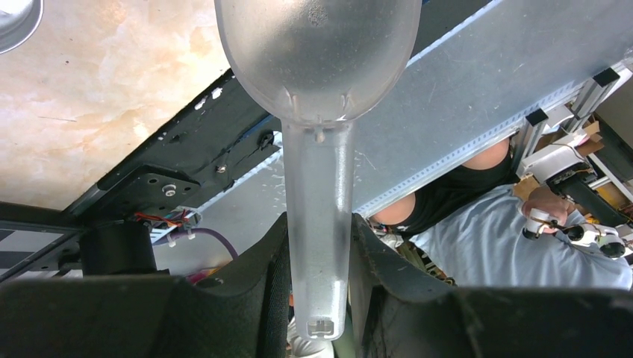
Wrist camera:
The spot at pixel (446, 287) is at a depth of 0.073 m.
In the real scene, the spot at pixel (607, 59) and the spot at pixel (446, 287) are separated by 0.685 m, point to point.
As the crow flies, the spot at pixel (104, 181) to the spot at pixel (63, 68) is 0.126 m.
